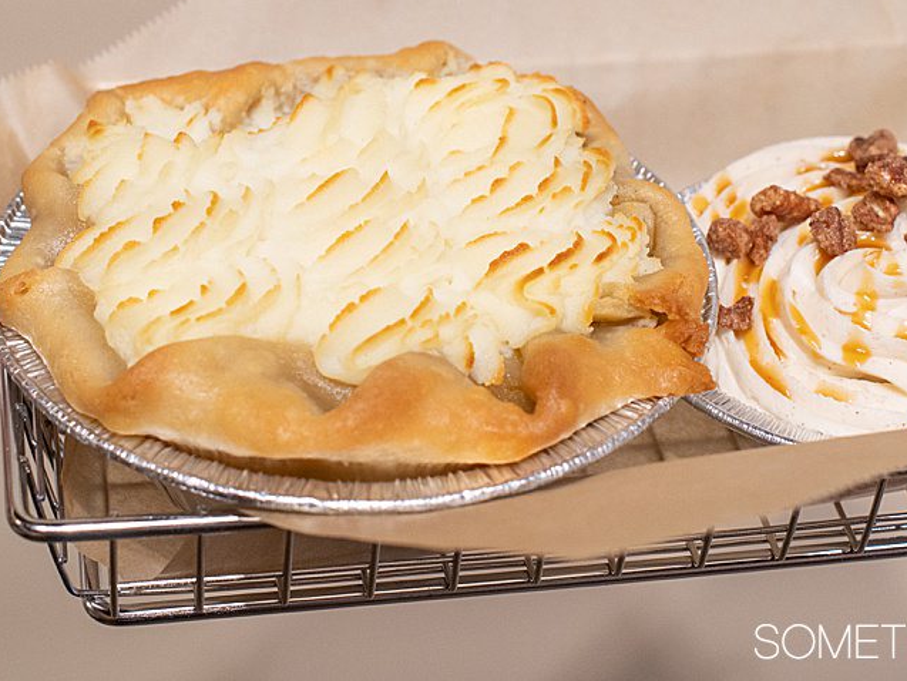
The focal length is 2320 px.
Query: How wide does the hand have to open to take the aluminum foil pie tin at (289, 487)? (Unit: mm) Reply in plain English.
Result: Width-wise, the aluminum foil pie tin at (289, 487) comes in at 119mm.
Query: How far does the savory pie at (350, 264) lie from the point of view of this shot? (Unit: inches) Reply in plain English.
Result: From the lens, the savory pie at (350, 264) is about 18.8in away.
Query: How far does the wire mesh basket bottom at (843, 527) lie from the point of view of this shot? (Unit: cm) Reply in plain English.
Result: The z-distance from the camera to the wire mesh basket bottom at (843, 527) is 47.8cm.
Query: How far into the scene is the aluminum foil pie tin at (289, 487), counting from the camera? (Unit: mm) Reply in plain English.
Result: Measured from the camera, the aluminum foil pie tin at (289, 487) is 432mm away.
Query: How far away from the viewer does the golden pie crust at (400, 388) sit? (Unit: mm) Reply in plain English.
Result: Measured from the camera, the golden pie crust at (400, 388) is 439mm away.
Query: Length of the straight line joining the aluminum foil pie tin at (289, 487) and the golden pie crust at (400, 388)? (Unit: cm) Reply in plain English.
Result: From the aluminum foil pie tin at (289, 487) to the golden pie crust at (400, 388) it is 2.8cm.
